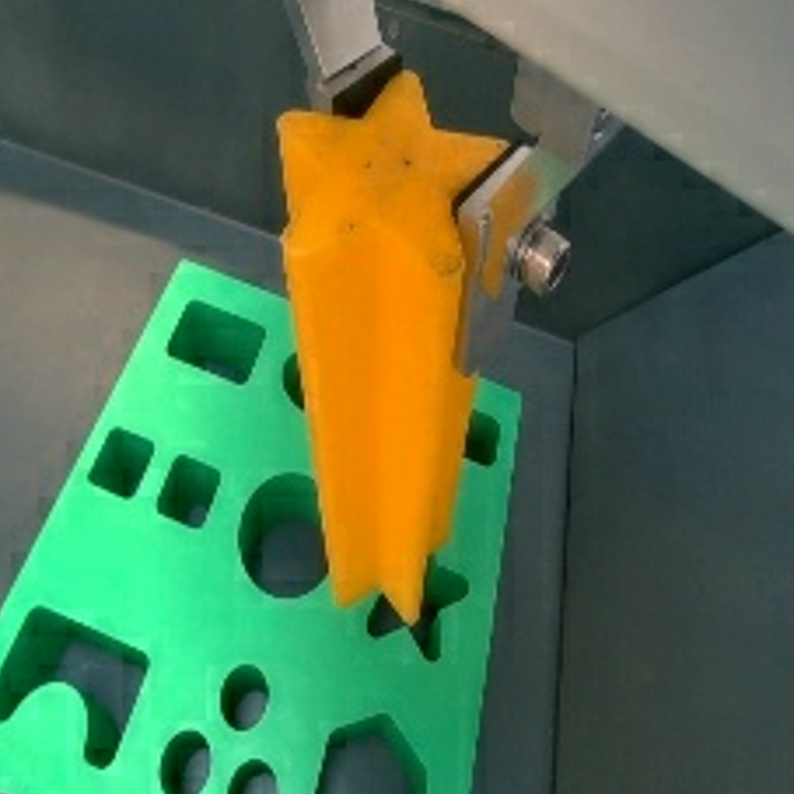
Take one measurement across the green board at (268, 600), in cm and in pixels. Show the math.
Physical size ≈ 22.7 cm
Edge pixels: (53, 513), (481, 687)
Apparent size = √((481 − 53)² + (687 − 513)²) = 462 px
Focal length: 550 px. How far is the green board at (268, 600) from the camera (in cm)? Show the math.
Distance from the camera = focal length × physical size ÷ apparent size = 550 × 22.7 ÷ 462 = 27.0 cm
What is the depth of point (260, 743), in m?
0.25
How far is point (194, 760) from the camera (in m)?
0.27
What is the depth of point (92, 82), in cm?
40.8
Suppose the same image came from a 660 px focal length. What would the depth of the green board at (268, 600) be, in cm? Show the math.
Distance from the camera = focal length × physical size ÷ apparent size = 660 × 22.7 ÷ 462 = 32.4 cm
